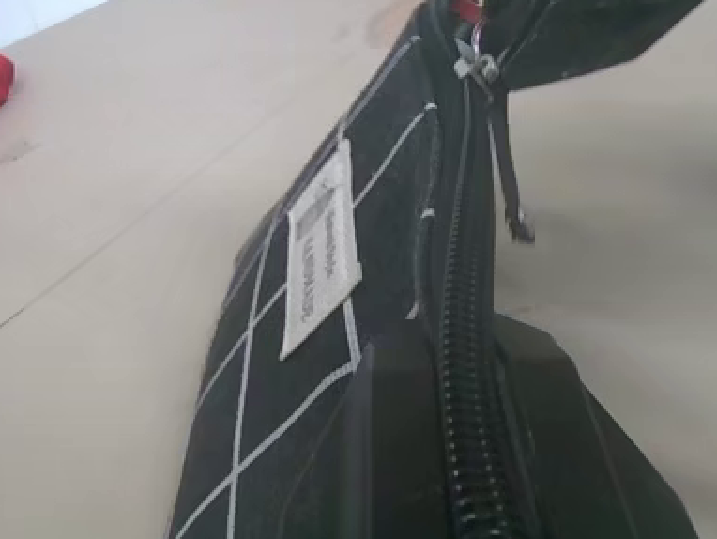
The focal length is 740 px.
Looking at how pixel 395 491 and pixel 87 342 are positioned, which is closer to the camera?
pixel 395 491

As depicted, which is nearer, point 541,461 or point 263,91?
point 541,461

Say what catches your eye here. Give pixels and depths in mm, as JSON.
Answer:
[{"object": "grid pouch", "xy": [301, 415], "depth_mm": 138}]

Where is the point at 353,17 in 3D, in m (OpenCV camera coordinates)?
(-0.003, -0.195, 0.588)

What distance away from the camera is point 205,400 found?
0.20 m

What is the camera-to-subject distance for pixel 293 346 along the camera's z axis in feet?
0.52

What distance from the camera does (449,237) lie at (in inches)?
3.81

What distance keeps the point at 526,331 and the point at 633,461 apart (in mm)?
19

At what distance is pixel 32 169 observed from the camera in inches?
17.01

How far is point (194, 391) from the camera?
0.752 ft

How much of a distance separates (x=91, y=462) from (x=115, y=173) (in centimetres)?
22.4

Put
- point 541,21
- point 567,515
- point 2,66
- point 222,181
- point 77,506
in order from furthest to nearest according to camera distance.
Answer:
1. point 2,66
2. point 222,181
3. point 77,506
4. point 541,21
5. point 567,515

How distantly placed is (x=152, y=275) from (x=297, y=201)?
0.380 feet

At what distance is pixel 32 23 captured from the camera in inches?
30.61

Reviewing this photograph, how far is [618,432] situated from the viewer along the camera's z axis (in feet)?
0.23

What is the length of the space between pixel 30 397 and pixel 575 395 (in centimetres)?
21.7

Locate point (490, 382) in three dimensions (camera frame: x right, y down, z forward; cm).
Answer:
(1.3, 1.1, 7.2)

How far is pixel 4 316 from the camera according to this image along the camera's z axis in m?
0.29
